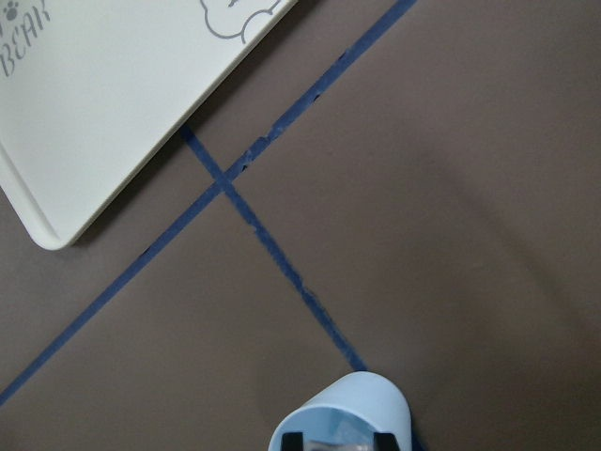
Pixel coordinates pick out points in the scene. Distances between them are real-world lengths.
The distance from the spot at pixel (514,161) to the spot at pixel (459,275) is 3 in.
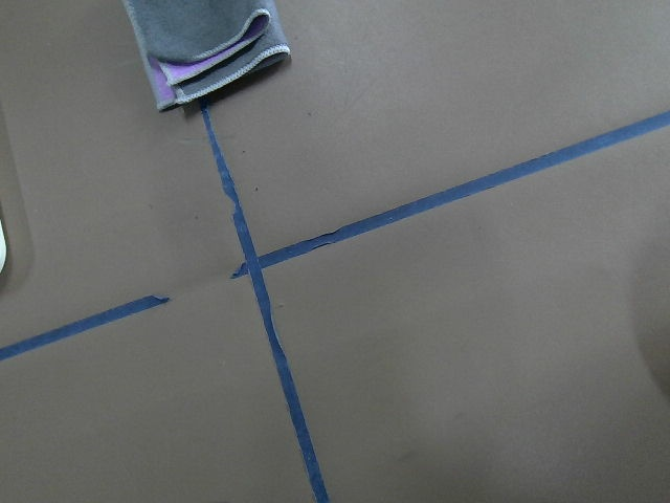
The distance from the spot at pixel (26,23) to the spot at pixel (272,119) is 10 in.
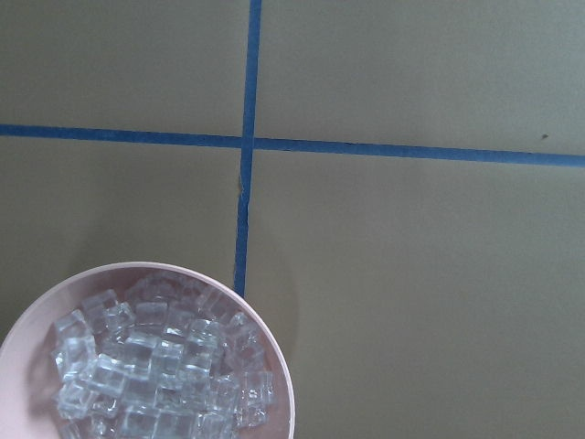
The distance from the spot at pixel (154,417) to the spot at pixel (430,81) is 14 in.
